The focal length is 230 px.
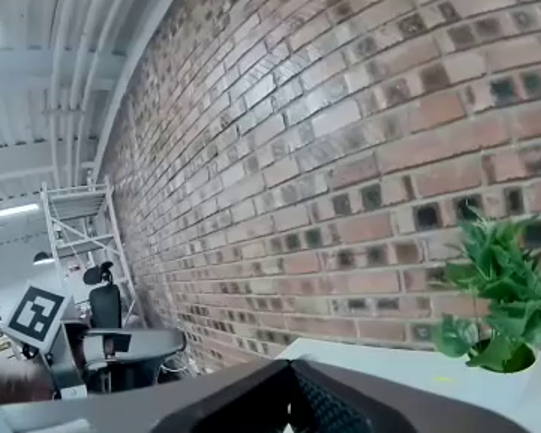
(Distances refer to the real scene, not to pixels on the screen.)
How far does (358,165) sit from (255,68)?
421mm

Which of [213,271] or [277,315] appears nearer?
[277,315]

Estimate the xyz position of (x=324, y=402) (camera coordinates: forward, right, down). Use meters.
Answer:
(0.066, 0.019, 0.070)

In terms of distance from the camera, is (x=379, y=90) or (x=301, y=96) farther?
(x=301, y=96)

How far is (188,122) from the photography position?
875mm

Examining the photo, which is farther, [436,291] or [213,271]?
[213,271]

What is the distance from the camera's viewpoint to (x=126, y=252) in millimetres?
1953

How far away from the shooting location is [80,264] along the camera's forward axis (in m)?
1.765

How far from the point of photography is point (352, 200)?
1.508 feet

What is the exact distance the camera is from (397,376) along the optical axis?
325mm

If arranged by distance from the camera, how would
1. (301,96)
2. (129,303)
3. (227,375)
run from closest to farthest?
(227,375) < (301,96) < (129,303)

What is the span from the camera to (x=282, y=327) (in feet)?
2.141

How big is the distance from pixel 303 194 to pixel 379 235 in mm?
206

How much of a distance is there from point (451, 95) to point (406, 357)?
0.519 meters

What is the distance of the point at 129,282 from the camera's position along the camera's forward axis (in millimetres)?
1937

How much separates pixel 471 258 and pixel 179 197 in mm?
1028

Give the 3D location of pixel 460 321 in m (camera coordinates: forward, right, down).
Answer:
(0.245, 0.282, 0.147)

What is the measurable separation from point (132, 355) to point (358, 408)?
0.731 ft

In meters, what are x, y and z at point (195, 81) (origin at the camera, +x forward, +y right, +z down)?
(0.819, -0.290, -0.523)

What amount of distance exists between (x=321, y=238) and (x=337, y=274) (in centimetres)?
9.4

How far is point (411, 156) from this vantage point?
0.370 meters

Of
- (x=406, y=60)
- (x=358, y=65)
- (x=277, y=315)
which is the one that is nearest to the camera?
(x=406, y=60)

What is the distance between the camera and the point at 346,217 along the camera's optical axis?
0.474 metres
